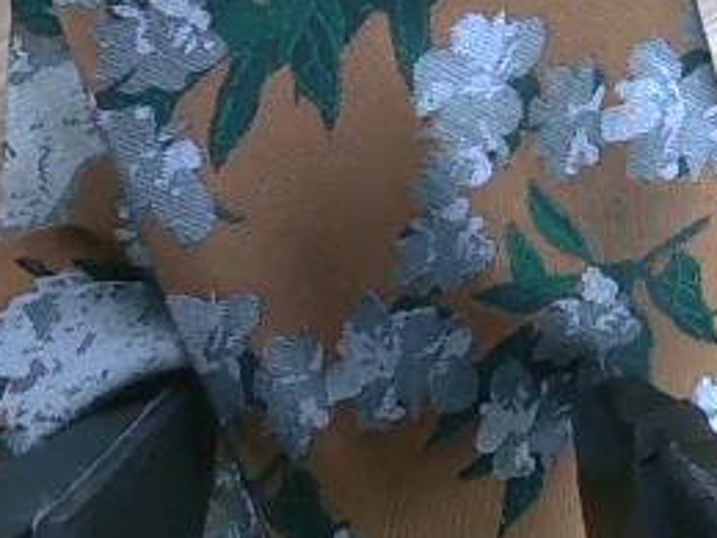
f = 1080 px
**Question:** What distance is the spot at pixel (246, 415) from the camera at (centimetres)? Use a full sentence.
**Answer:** The spot at pixel (246, 415) has a depth from the camera of 13 centimetres.

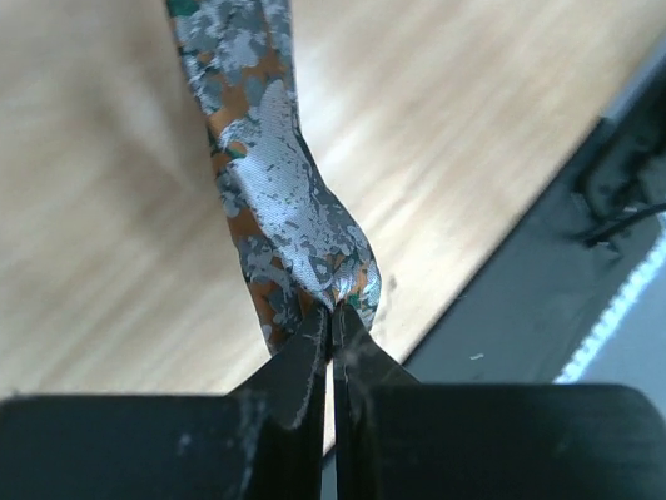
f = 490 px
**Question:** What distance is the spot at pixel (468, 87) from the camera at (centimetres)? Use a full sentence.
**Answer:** The spot at pixel (468, 87) has a depth from the camera of 23 centimetres.

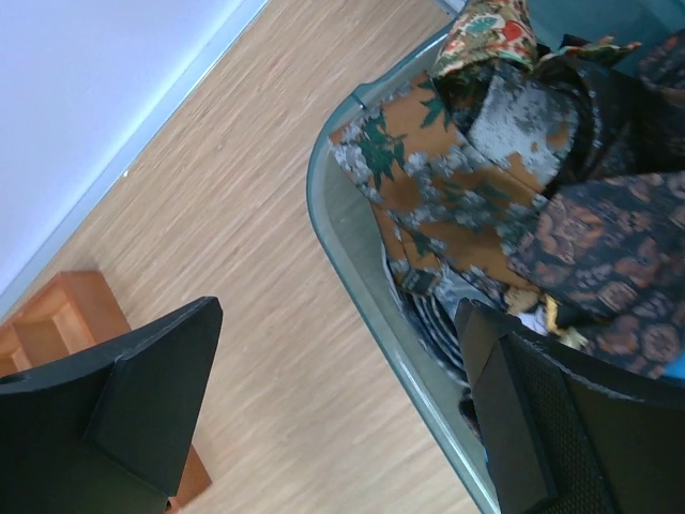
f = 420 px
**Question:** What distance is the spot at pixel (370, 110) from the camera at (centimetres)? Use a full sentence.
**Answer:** The spot at pixel (370, 110) has a depth from the camera of 24 centimetres.

